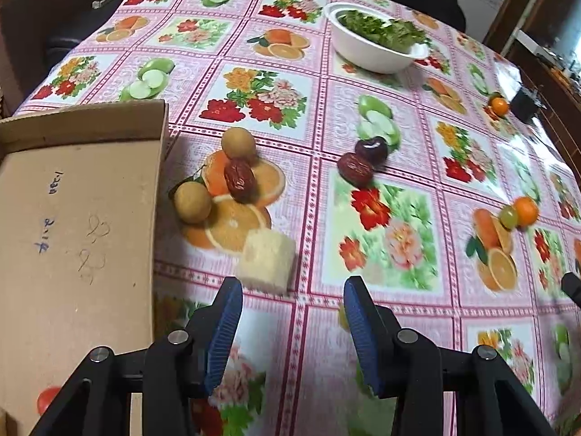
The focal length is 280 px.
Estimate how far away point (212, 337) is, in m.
0.078
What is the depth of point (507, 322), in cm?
17.8
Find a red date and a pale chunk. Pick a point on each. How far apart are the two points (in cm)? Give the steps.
Red date: pixel (240, 180), depth ≈ 18.5 cm
Pale chunk: pixel (267, 261), depth ≈ 14.9 cm
Gap across the image ≈ 5.3 cm
Depth gap = 18.5 - 14.9 = 3.6 cm
Straight-line distance = √(gap across the image² + depth gap²) = √(5.3² + 3.6²) = 6.4 cm
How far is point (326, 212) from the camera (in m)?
0.203
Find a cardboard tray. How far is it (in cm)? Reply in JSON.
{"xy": [59, 232], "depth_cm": 14.5}
